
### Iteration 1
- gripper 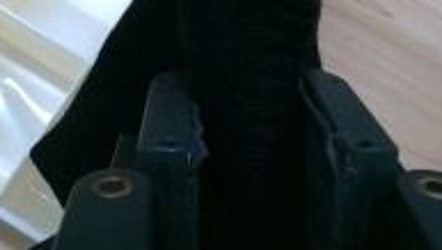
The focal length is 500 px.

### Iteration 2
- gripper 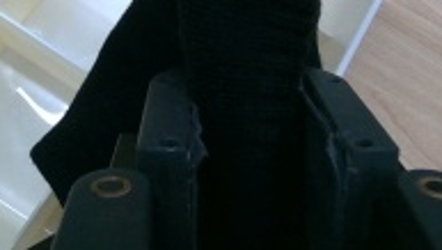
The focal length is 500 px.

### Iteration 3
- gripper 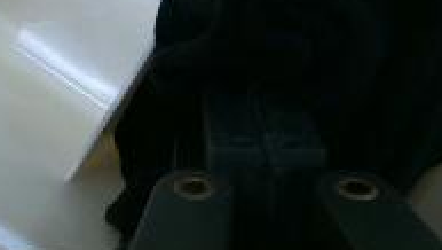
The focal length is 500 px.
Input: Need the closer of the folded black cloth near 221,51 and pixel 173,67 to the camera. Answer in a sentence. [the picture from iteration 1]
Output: In the comparison between the folded black cloth near 221,51 and pixel 173,67, the closer to the camera is the folded black cloth near 221,51.
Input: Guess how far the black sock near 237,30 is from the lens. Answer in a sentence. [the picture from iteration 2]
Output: The depth at the black sock near 237,30 is 8.1 cm.
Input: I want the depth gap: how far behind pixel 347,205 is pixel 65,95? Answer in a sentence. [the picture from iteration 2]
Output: The depth offset of pixel 65,95 relative to pixel 347,205 is 14.0 cm.
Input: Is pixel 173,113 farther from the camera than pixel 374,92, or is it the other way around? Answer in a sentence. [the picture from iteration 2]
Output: Comparing pixel 374,92 and pixel 173,113, the more distant object is pixel 374,92.
